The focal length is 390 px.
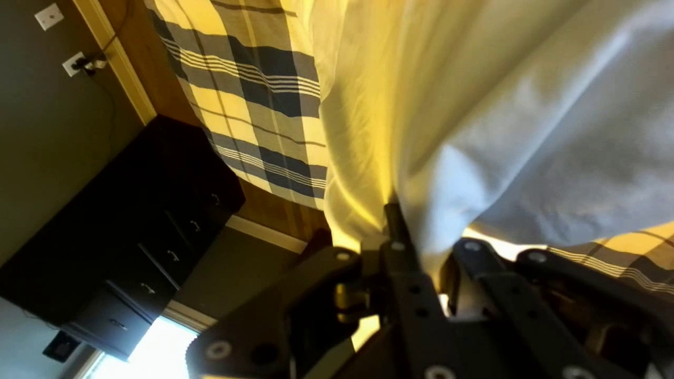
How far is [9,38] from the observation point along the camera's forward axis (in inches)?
60.98

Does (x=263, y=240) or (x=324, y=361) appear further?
(x=263, y=240)

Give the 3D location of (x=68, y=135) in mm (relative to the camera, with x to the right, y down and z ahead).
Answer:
(-1332, -273, 1900)

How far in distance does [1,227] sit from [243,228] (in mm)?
1425

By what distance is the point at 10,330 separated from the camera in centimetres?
190.8

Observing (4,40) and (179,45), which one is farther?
(4,40)

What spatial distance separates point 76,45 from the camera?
180.2 cm

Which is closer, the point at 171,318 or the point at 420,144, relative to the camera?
the point at 420,144

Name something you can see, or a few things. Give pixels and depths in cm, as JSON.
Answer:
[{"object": "white cloth", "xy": [505, 121], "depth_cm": 14.3}]

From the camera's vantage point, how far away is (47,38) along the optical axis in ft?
5.50

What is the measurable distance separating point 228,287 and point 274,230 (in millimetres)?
527

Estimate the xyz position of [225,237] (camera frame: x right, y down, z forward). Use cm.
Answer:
(-85.1, 34.3, 286.8)

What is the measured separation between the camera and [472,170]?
0.14 m

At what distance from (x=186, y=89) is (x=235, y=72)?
0.20 meters

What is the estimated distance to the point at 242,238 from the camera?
9.423 feet

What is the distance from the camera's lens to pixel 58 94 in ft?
5.89

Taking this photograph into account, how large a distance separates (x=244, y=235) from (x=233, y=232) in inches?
3.44

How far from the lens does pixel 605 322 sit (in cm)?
10.1
